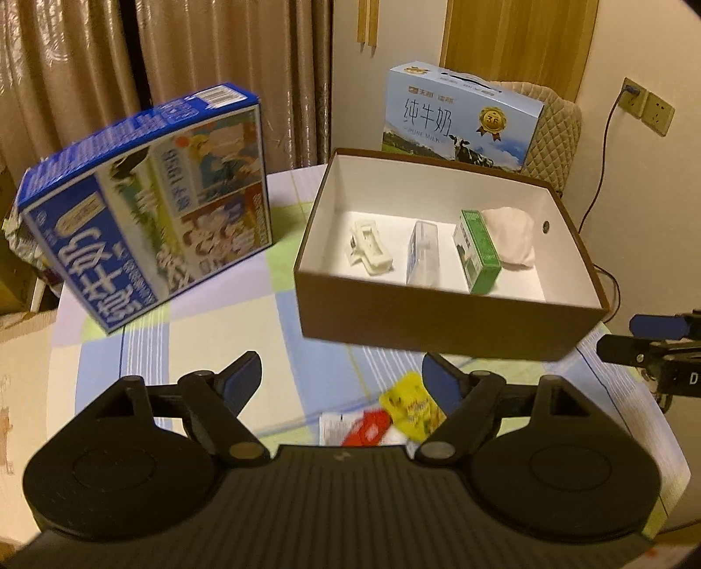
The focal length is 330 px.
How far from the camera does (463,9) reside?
1.464 feet

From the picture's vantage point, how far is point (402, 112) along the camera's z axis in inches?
21.29

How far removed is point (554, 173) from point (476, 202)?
0.53m

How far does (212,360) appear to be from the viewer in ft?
1.16

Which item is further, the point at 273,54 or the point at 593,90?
the point at 273,54

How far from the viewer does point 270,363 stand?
355 millimetres

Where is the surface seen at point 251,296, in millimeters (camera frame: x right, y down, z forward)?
(-118, 24, 415)

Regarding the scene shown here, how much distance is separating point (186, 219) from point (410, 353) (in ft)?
1.00

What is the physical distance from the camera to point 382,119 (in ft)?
2.97

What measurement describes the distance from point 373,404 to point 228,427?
0.933 ft

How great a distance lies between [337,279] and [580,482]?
0.25m

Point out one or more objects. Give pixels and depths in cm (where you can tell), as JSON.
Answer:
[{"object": "light blue milk box", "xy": [460, 117], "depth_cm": 48.2}, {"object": "cream clip", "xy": [367, 249], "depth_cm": 44.6}, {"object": "green carton", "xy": [477, 251], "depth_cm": 40.2}, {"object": "yellow packet", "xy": [410, 404], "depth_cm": 31.8}, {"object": "open brown box", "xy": [438, 323], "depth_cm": 31.5}, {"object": "clear plastic case", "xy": [423, 254]}]

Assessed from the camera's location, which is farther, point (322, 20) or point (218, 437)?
point (322, 20)

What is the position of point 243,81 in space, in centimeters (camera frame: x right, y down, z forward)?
(-42.7, -85.3, 118.8)

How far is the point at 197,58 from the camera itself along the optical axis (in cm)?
102.2

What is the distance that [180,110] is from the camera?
0.937 feet

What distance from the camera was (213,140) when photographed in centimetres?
30.2

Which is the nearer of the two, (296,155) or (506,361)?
(506,361)
